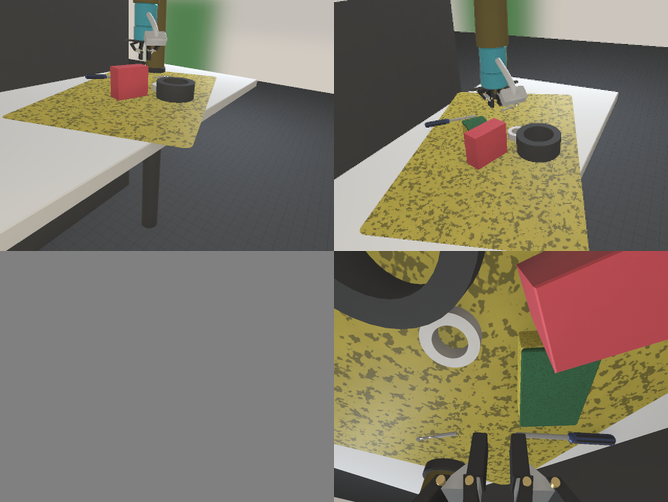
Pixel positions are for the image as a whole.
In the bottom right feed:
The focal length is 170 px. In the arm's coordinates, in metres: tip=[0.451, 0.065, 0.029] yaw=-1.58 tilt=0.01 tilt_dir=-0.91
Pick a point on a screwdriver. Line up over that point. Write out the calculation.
Screwdriver: at (577, 437)
Going straight down, the gripper lands at: (499, 369)
Offset right in the image ≈ 0.120 m
Offset up in the image ≈ -0.118 m
Image right, in the arm's axes = (cos(yaw), sin(yaw)) = (cos(-1.58), sin(-1.58)) = (-0.009, -1.000)
Image up, in the arm's axes = (-sin(yaw), cos(yaw)) = (1.000, -0.009)
Move = offset right × image right + offset up × image up = 0.120 × (-0.009, -1.000) + (-0.118) × (1.000, -0.009) = (-0.119, -0.119) m
New position = tip + move = (0.451, 0.065) + (-0.119, -0.119) = (0.332, -0.054) m
Length of the move = √((-0.119)² + (-0.119)²) = 0.168 m
Already lined up (within 0.02 m)? 0.168 ≥ 0.02, so no
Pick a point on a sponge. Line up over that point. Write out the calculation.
Sponge: at (549, 387)
Going straight down, the gripper lands at: (499, 369)
Offset right in the image ≈ 0.045 m
Offset up in the image ≈ 0.009 m, ignoring height (the point only appears below the landing spot because of the viewpoint)
Image right, in the arm's axes = (cos(yaw), sin(yaw)) = (cos(-1.58), sin(-1.58)) = (-0.009, -1.000)
Image up, in the arm's axes = (-sin(yaw), cos(yaw)) = (1.000, -0.009)
Move = offset right × image right + offset up × image up = 0.045 × (-0.009, -1.000) + 0.009 × (1.000, -0.009) = (0.009, -0.045) m
New position = tip + move = (0.451, 0.065) + (0.009, -0.045) = (0.460, 0.020) m
Length of the move = √(0.009² + (-0.045)²) = 0.046 m
Already lined up (within 0.02 m)? 0.046 ≥ 0.02, so no
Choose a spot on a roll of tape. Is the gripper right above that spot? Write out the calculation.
Roll of tape: at (447, 352)
Going straight down, the gripper lands at: (499, 369)
Offset right in the image ≈ -0.052 m
Offset up in the image ≈ 0.028 m
Image right, in the arm's axes = (cos(yaw), sin(yaw)) = (cos(-1.58), sin(-1.58)) = (-0.009, -1.000)
Image up, in the arm's axes = (-sin(yaw), cos(yaw)) = (1.000, -0.009)
Move = offset right × image right + offset up × image up = -0.052 × (-0.009, -1.000) + 0.028 × (1.000, -0.009) = (0.028, 0.052) m
New position = tip + move = (0.451, 0.065) + (0.028, 0.052) = (0.479, 0.117) m
Length of the move = √(0.028² + 0.052²) = 0.059 m
Lined up (within 0.02 m)? 0.059 ≥ 0.02, so no
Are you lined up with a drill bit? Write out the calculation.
Drill bit: at (438, 435)
Going straight down, the gripper lands at: (499, 369)
Offset right in the image ≈ -0.096 m
Offset up in the image ≈ -0.129 m
Image right, in the arm's axes = (cos(yaw), sin(yaw)) = (cos(-1.58), sin(-1.58)) = (-0.009, -1.000)
Image up, in the arm's axes = (-sin(yaw), cos(yaw)) = (1.000, -0.009)
Move = offset right × image right + offset up × image up = -0.096 × (-0.009, -1.000) + (-0.129) × (1.000, -0.009) = (-0.128, 0.097) m
New position = tip + move = (0.451, 0.065) + (-0.128, 0.097) = (0.323, 0.162) m
Length of the move = √((-0.128)² + 0.097²) = 0.161 m
Lined up (within 0.02 m)? 0.161 ≥ 0.02, so no
